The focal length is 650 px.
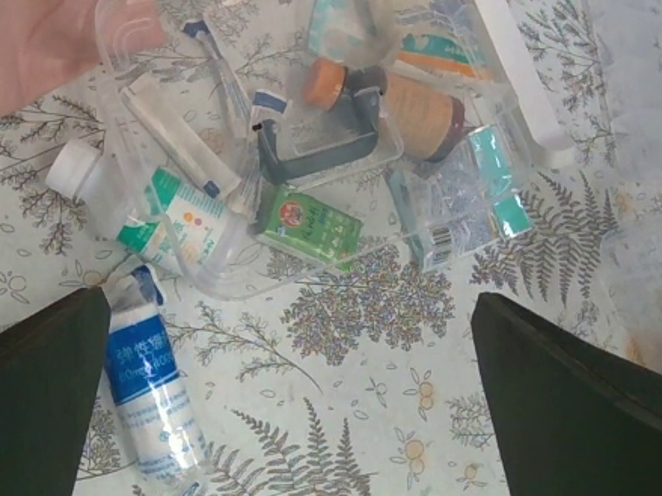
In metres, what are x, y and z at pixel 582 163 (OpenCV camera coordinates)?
(0.196, -0.066, 0.511)

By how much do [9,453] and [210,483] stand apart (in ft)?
0.87

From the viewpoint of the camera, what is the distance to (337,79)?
15.22 inches

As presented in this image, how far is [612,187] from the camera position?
520 mm

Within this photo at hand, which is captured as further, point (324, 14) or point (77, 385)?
point (324, 14)

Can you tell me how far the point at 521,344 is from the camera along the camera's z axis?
4.76 inches

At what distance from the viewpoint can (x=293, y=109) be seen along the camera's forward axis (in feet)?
1.29

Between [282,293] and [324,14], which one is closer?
[282,293]

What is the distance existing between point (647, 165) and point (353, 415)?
0.34 meters

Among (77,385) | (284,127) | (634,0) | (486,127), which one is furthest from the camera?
(634,0)

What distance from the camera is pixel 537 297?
464 millimetres

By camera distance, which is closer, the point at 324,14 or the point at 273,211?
the point at 273,211

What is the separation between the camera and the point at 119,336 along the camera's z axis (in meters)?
0.30

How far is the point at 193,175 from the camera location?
1.196 ft

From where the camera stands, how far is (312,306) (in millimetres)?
389

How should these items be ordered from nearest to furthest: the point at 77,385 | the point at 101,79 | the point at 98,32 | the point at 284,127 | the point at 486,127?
the point at 77,385, the point at 98,32, the point at 101,79, the point at 284,127, the point at 486,127

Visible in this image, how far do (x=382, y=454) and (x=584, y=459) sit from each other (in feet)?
1.01

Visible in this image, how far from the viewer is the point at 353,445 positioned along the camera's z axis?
38.3 cm

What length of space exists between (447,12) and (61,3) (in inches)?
10.00

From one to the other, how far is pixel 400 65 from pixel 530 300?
0.19 m

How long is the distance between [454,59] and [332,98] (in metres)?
0.09

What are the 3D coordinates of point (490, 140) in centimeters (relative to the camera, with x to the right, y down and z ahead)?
(11.1, -7.5, 45.3)

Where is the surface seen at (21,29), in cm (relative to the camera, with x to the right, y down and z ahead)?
(-15.3, -10.8, 30.9)
